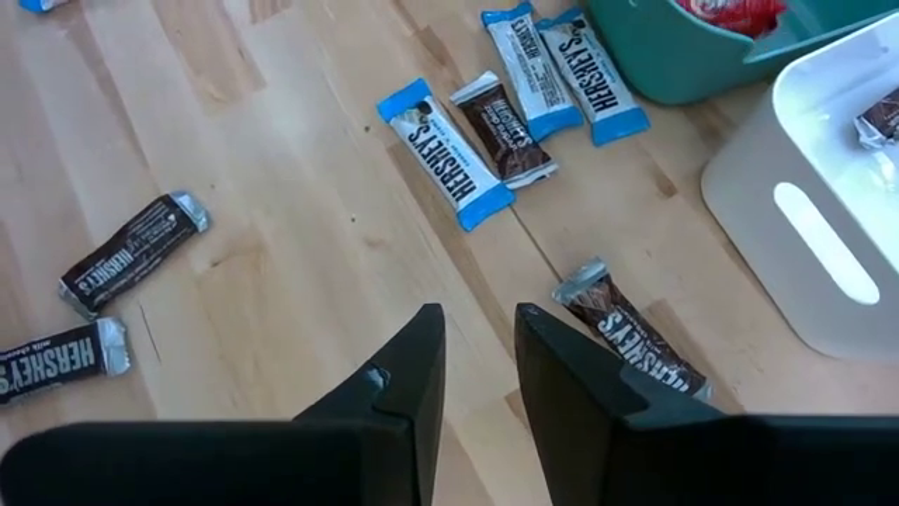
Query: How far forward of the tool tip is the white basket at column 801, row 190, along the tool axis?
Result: Around 8.6 centimetres
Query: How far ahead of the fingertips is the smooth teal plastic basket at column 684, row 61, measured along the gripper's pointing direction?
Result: Around 14.5 centimetres
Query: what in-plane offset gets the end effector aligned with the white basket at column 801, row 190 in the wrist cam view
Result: 13.3 centimetres right, 1.4 centimetres up
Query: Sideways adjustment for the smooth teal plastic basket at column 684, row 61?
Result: 10.5 centimetres right
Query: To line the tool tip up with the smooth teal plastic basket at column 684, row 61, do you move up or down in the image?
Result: Up
